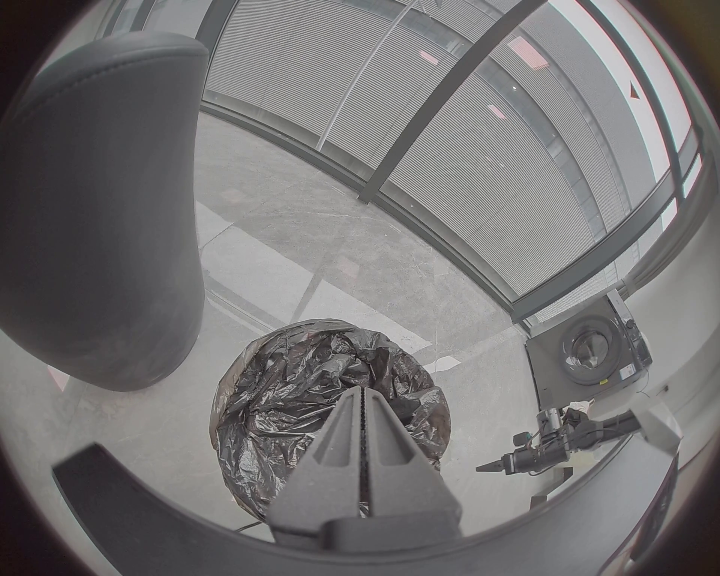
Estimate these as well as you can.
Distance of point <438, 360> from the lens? 646 millimeters
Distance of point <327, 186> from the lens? 920 millimeters
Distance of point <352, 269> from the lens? 673 millimeters
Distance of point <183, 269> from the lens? 189 millimeters
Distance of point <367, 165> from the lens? 996 millimeters
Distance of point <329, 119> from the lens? 842 millimeters
